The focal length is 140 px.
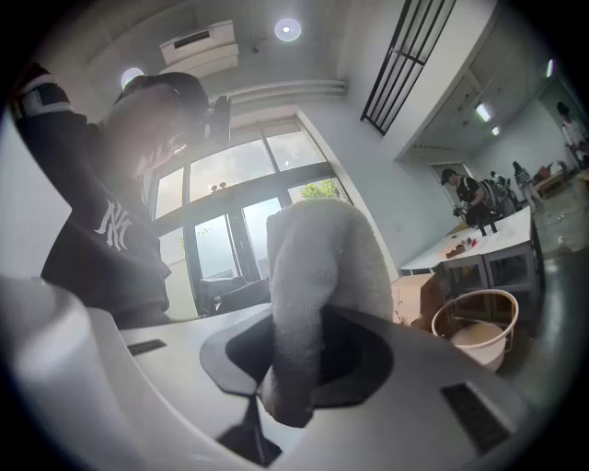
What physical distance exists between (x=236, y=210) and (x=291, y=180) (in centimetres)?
104.8

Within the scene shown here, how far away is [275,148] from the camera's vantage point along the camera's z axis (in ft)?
8.372

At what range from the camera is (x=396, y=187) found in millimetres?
2000

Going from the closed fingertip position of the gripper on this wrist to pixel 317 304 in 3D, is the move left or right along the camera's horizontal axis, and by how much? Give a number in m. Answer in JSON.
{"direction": "right", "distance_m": 0.021}

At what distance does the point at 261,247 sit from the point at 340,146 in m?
2.213

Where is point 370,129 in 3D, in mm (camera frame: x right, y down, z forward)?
(1661, -2349, 2442)

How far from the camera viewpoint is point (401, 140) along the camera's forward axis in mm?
1824

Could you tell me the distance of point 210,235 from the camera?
78.37 inches

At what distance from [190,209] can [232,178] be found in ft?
3.073

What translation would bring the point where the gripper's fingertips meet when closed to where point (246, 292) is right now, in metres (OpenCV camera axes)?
(-0.076, 0.045, 0.111)

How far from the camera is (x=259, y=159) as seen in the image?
96.19 inches

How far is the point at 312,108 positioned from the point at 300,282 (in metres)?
3.958

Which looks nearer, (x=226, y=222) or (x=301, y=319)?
(x=301, y=319)

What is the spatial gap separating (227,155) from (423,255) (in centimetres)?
382.0

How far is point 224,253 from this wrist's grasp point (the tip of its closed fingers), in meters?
2.095

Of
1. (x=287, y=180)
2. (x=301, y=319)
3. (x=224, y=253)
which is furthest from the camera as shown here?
(x=287, y=180)

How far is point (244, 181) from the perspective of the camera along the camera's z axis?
2.260m

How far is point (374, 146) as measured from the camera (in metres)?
2.260

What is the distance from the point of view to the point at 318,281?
8.6cm

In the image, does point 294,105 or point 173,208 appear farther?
point 294,105

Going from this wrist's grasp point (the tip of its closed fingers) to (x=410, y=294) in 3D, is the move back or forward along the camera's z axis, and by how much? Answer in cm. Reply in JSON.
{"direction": "forward", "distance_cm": 85.9}

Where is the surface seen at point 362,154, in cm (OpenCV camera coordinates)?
(119.7, -145.6, 217.2)

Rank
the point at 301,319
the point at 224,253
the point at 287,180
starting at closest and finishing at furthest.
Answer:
the point at 301,319, the point at 224,253, the point at 287,180

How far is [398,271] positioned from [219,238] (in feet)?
8.589

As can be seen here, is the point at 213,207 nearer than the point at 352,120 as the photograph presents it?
Yes

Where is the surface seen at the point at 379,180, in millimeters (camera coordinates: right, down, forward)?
(1383, -890, 2014)

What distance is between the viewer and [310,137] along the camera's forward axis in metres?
2.588
